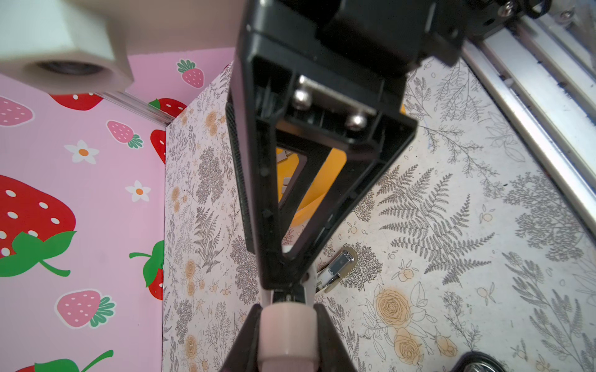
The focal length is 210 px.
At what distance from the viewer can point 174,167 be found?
0.627m

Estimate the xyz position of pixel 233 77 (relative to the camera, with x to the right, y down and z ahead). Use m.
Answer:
(-0.017, -0.034, 0.063)

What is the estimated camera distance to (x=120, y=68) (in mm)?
73

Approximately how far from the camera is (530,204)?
20.8 cm

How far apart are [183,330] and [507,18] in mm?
708

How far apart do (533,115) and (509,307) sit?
0.189 meters

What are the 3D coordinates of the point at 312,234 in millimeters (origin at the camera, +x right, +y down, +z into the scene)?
(9, 16, 87)

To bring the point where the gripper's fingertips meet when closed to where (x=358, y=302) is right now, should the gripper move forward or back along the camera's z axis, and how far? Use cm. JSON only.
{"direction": "forward", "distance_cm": 18.2}

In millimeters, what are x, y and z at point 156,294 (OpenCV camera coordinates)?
(-351, 245, 550)

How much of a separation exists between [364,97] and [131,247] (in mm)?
664

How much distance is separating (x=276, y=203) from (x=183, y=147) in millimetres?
647

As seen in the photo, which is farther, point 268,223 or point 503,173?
point 503,173

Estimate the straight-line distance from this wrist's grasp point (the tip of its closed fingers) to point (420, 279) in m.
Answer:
0.220

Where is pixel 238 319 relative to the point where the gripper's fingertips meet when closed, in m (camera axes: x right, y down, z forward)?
(-0.093, 0.162, 0.287)

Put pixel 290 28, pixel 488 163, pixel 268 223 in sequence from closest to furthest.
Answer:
pixel 290 28 < pixel 268 223 < pixel 488 163

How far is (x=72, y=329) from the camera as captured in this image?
0.411 metres

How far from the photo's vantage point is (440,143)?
0.261 m

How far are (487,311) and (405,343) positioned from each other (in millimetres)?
89

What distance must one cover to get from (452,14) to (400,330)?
0.285 meters

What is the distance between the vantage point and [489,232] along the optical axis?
221mm

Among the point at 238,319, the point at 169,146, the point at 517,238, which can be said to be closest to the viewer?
the point at 517,238

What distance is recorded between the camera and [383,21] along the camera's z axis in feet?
0.182

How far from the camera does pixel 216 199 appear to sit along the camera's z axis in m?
0.486

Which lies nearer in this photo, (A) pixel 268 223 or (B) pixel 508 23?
(A) pixel 268 223

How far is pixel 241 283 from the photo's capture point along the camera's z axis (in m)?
0.393

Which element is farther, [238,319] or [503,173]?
[238,319]

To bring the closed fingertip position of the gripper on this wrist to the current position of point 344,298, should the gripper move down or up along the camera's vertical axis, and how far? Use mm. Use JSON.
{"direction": "down", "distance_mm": 83}
